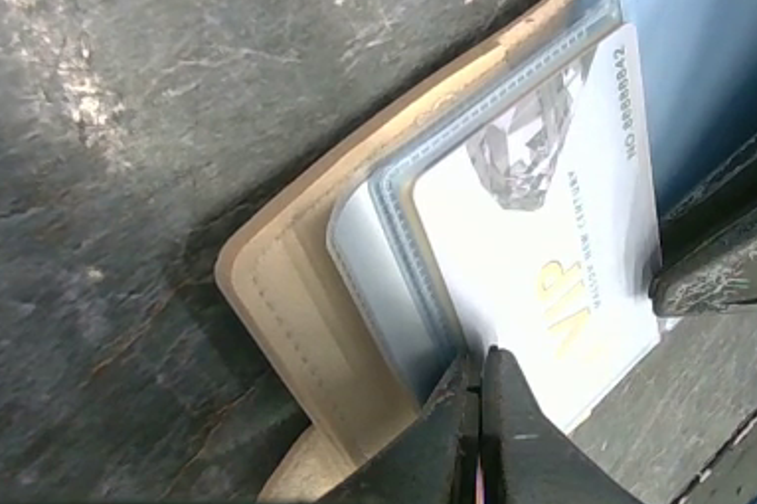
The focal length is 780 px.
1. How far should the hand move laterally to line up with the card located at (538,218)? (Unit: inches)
For the card located at (538,218): 0.4 inches to the right.
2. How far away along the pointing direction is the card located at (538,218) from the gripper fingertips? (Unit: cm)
Close to 2.0 centimetres.
